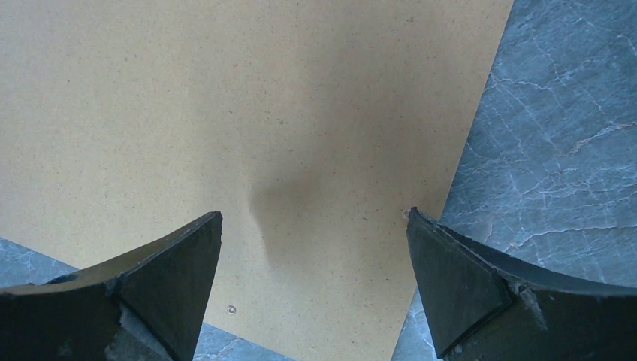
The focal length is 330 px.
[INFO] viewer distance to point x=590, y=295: 4.9 cm
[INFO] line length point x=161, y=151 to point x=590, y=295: 18.9 cm
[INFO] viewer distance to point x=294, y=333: 17.6 cm
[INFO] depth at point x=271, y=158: 17.0 cm
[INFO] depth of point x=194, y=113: 17.6 cm
